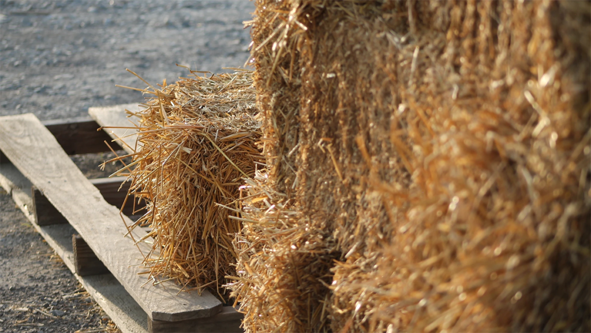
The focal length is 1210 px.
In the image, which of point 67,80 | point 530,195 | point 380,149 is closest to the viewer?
point 530,195

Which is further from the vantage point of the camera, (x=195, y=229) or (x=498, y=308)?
(x=195, y=229)

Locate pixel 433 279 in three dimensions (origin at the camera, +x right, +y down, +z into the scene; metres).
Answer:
(0.24, 0.19, 2.08)

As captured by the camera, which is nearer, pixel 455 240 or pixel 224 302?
pixel 455 240

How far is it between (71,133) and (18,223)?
3.12ft

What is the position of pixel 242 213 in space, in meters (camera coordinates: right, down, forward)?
(-0.17, 0.15, 3.92)

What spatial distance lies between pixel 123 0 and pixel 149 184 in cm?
1610

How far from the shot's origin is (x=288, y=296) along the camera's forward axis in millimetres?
3389

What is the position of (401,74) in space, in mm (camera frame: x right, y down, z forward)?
(229, -198, 2592)

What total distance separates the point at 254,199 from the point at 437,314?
77.5 inches

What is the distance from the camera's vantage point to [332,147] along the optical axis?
3174mm

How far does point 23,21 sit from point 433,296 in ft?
53.2

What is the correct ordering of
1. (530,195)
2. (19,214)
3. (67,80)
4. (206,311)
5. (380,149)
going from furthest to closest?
(67,80) > (19,214) > (206,311) > (380,149) > (530,195)

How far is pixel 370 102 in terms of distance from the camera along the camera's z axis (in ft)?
9.29

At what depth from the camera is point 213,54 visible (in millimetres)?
15352

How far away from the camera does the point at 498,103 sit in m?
2.08

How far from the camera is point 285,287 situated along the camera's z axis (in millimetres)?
3398

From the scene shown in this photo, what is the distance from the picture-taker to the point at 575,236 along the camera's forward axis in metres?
1.86

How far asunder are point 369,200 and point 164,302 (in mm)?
1978

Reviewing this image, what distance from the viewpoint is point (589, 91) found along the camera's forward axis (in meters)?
1.86

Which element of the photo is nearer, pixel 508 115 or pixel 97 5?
pixel 508 115

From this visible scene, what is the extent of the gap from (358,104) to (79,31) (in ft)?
48.1

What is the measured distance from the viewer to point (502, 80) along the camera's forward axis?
6.80 feet
